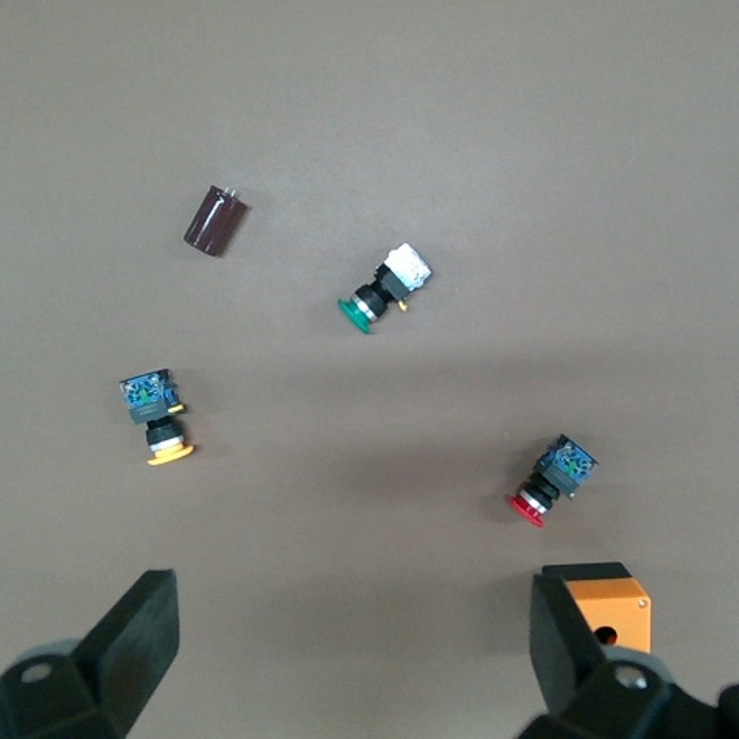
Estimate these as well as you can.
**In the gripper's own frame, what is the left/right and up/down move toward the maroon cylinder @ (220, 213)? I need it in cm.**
13.1 centimeters to the left / 14.6 centimeters up

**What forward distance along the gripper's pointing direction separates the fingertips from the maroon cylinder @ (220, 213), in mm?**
roughly 344 millimeters

